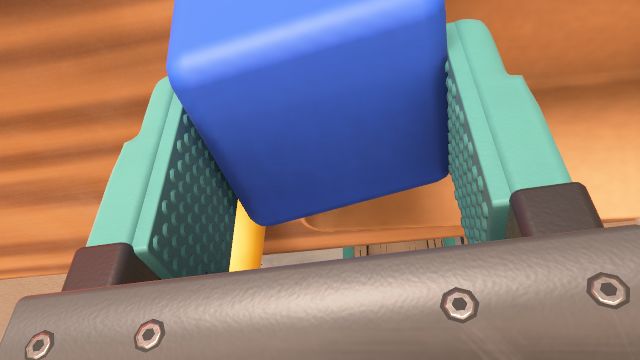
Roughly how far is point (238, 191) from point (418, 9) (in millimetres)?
62

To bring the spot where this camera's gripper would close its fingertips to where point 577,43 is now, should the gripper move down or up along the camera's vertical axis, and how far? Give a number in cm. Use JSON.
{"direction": "up", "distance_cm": 4.5}

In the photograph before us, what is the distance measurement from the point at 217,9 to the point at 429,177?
2.68 inches

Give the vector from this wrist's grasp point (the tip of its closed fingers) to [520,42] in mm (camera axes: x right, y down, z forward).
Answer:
(95, -46, 102)

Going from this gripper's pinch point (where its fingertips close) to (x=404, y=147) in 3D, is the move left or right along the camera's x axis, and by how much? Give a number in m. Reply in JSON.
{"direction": "right", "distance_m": 0.019}

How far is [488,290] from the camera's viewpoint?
6.2cm

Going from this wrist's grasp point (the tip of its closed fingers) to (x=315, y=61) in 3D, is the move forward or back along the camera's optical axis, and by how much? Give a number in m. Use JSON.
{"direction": "back", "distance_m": 0.033}

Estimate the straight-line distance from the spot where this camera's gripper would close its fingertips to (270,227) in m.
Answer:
0.256

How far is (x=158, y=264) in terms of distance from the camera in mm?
92

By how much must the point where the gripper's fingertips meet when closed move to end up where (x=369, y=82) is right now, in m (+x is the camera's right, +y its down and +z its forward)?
(0.009, -0.001, -0.027)

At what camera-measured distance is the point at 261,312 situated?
0.067 m

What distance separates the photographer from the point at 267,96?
102mm

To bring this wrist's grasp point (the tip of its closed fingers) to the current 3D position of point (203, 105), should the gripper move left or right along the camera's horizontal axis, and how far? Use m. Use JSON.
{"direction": "left", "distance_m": 0.026}

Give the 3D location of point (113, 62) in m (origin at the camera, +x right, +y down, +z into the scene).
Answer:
(-0.112, -0.064, 0.260)

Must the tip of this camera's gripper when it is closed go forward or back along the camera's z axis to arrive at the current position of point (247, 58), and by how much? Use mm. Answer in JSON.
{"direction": "back", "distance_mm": 34}

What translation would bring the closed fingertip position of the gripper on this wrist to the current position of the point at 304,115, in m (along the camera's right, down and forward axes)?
(-0.005, 0.006, -0.023)

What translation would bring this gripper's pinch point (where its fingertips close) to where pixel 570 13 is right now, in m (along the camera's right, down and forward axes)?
(0.112, -0.056, 0.088)

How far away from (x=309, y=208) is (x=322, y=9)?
0.056 meters

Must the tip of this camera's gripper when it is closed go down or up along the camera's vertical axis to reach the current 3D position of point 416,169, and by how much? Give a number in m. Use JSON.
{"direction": "down", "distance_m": 0.018}

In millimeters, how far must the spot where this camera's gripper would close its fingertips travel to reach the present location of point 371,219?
99
